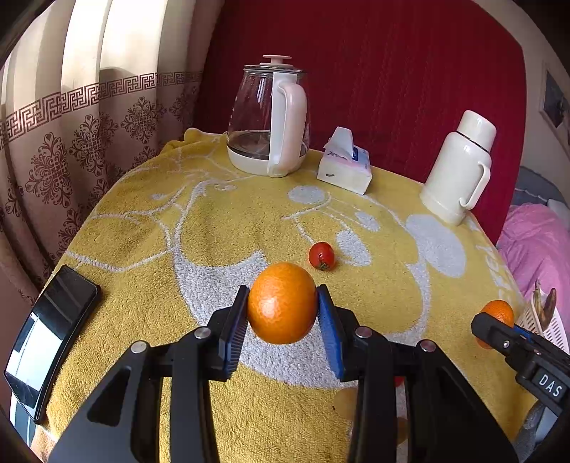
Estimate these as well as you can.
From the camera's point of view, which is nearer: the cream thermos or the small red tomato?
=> the small red tomato
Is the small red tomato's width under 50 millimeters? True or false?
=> true
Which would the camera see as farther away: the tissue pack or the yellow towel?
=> the tissue pack
